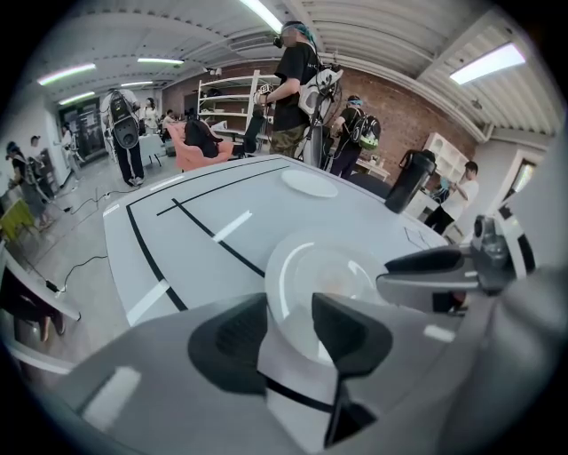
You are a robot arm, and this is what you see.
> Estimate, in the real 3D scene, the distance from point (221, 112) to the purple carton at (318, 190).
I don't see a purple carton.
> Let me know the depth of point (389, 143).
2.038 metres, roughly.
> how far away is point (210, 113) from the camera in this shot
Maybe 2.543 metres.
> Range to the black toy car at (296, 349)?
I don't see a black toy car.
